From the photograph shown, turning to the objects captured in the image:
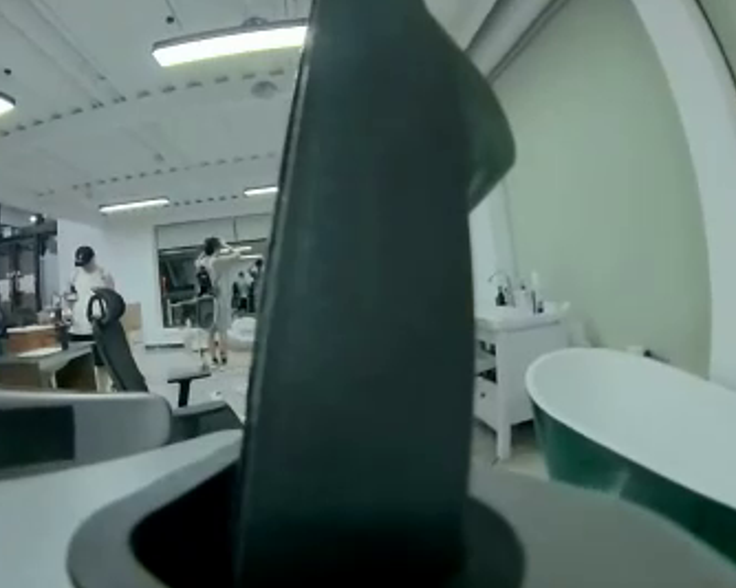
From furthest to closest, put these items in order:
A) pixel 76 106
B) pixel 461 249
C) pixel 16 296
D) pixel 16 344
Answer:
pixel 16 296
pixel 16 344
pixel 76 106
pixel 461 249

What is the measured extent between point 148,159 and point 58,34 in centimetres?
228.9

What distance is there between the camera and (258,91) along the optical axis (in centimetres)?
202.3

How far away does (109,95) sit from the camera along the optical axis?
2.003m

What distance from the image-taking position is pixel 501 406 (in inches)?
69.25

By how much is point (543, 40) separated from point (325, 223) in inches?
101.21

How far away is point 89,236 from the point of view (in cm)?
359.4

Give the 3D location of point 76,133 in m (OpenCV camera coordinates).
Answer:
(-2.632, -1.464, 2.110)

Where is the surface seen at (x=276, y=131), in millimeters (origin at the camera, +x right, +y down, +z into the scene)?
(-1004, -1870, 3425)

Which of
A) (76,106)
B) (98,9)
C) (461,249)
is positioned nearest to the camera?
(461,249)

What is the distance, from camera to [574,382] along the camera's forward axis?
1.260 metres

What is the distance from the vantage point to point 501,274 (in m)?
2.318

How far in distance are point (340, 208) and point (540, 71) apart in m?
2.545

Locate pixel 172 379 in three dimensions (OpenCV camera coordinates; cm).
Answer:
(-101.0, 47.7, 155.0)

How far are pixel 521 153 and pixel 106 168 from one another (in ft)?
14.960

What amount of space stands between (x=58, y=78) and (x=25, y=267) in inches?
139.97

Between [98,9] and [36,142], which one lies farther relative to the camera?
[36,142]

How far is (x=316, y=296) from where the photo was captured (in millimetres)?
79

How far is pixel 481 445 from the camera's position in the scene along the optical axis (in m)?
1.939

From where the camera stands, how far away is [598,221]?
1718 millimetres

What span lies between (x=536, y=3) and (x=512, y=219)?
4.924 ft

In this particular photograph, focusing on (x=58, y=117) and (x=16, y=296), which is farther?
(x=16, y=296)

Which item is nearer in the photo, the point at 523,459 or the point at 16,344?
the point at 523,459
